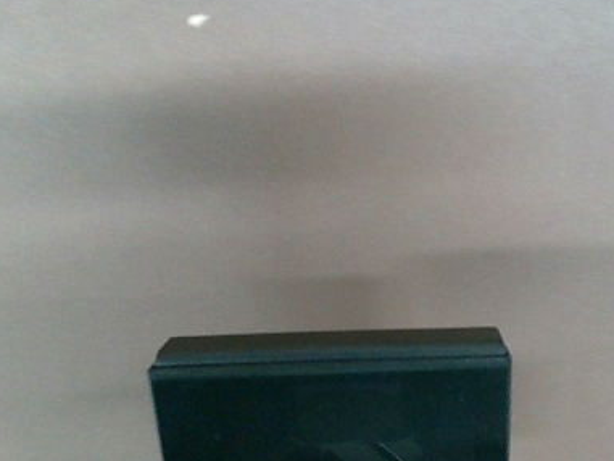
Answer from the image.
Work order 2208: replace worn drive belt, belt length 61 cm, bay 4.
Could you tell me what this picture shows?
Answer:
A dark, boxy object with a glossy front edges into the bottom of the view against a plain greyish surface with soft shadows and a small bright spot.
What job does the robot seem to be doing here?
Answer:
No clear task is visible, as nothing is plainly being handled.
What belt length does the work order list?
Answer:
The work order lists a belt length of 61 cm.
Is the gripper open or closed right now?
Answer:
Can't tell from this view
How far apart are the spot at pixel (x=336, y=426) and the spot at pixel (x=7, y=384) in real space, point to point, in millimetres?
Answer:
About 157 millimetres.
